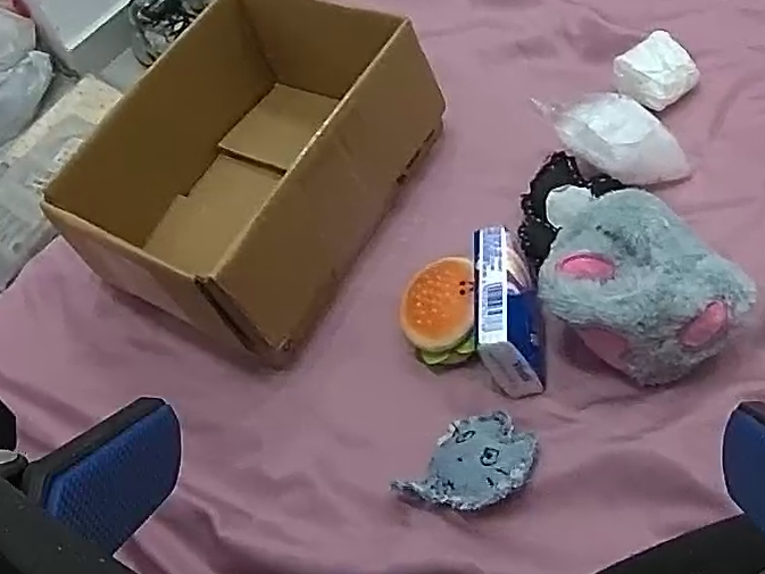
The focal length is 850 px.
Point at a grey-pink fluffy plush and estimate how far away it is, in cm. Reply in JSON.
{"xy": [634, 289], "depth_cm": 36.8}
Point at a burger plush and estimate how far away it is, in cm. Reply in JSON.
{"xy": [441, 308], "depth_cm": 43.3}
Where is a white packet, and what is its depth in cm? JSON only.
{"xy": [657, 67], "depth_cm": 49.7}
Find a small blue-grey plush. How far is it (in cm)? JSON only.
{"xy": [470, 462], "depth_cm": 37.6}
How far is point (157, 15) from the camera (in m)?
1.375
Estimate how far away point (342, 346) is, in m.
0.467
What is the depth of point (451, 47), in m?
0.595
